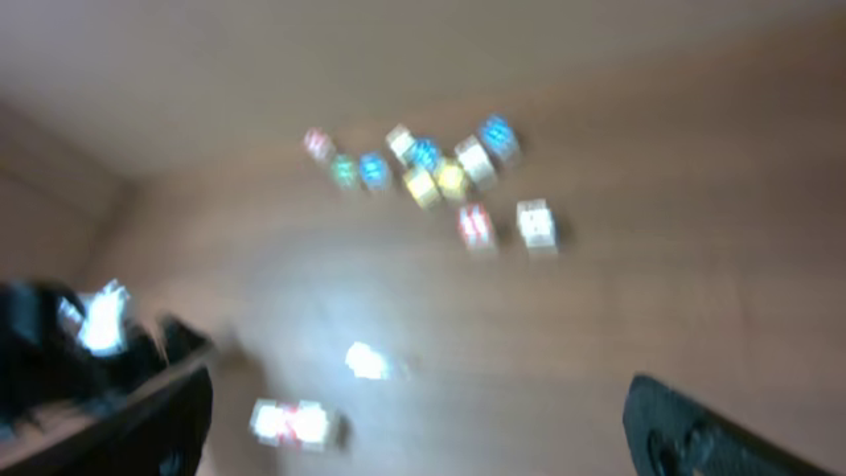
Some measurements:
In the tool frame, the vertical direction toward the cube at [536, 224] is down.
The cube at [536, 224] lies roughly 0.373 meters from the fingertips.
